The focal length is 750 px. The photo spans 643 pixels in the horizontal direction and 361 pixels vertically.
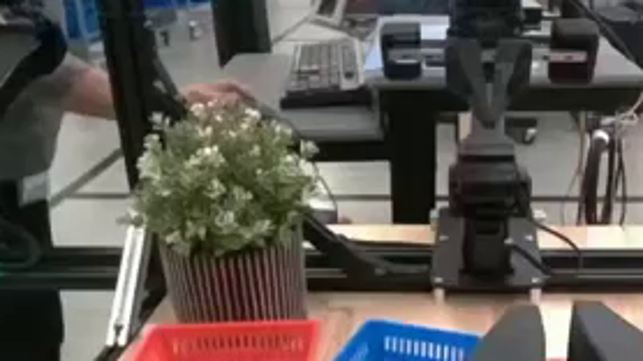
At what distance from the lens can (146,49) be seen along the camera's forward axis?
2.754ft

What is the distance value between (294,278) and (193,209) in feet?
0.411

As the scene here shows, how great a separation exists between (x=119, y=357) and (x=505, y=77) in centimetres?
47.7

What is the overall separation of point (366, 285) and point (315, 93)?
65.4cm

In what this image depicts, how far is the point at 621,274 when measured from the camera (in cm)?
81.9

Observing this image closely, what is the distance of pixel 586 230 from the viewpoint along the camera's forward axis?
953mm

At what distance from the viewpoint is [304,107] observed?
1.486m

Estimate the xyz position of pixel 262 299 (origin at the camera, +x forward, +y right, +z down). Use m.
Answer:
(0.758, -0.053, 0.117)

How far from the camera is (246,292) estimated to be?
2.461ft

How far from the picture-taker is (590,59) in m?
0.632

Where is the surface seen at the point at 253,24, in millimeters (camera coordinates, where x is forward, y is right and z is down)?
(1979, -158, -392)

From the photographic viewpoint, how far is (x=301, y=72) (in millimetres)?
1635

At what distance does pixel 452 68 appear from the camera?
2.099 ft

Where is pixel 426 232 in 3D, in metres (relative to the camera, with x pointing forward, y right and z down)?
(1.021, 0.146, 0.071)

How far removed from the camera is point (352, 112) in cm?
144.2
